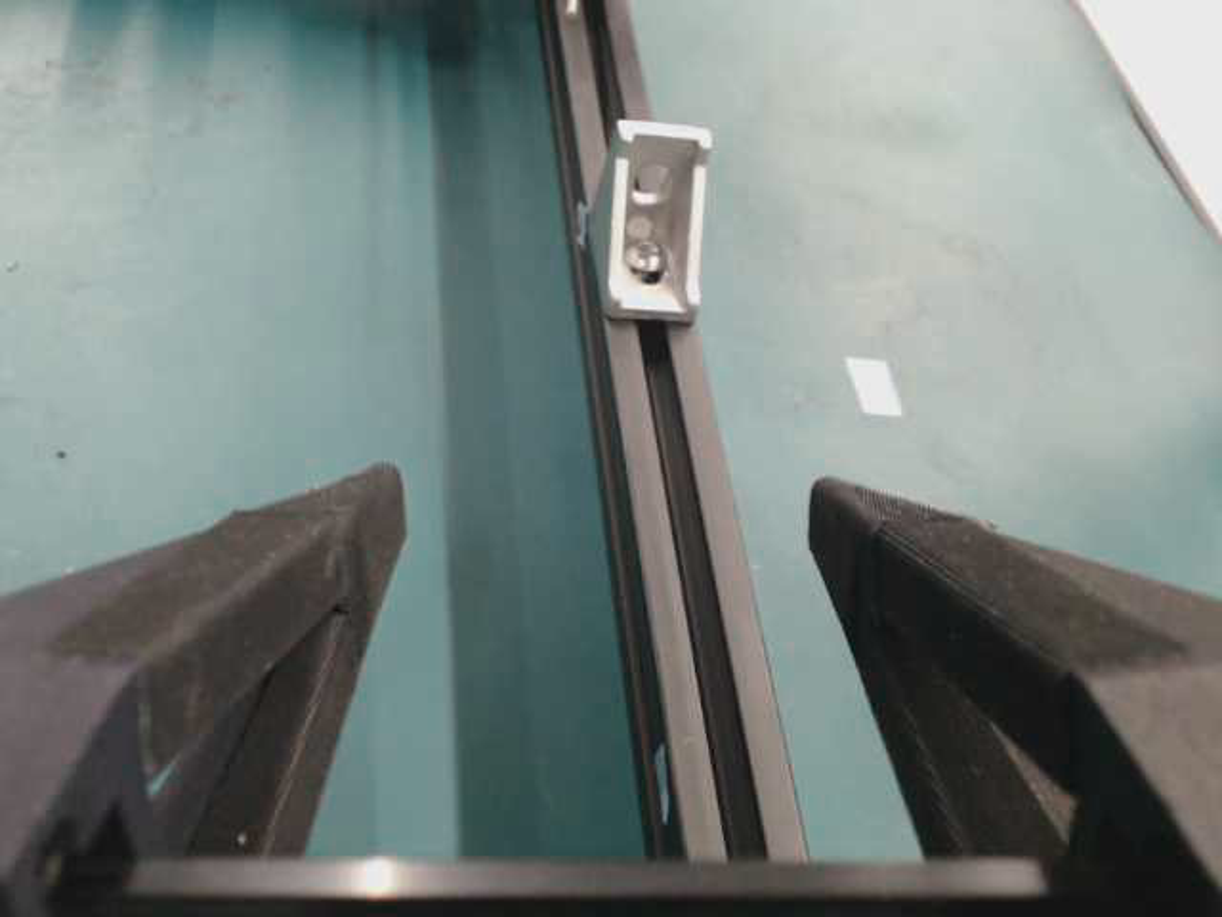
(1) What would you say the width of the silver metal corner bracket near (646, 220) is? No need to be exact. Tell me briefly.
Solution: 2 centimeters, roughly.
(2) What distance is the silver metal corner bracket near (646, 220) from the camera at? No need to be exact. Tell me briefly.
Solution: It's roughly 25 centimeters from the lens.
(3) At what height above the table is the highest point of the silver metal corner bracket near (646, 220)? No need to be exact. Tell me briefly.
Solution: It reaches 6 centimeters.
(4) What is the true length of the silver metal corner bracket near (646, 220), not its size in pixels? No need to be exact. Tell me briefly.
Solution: Around 4 centimeters, longest side.
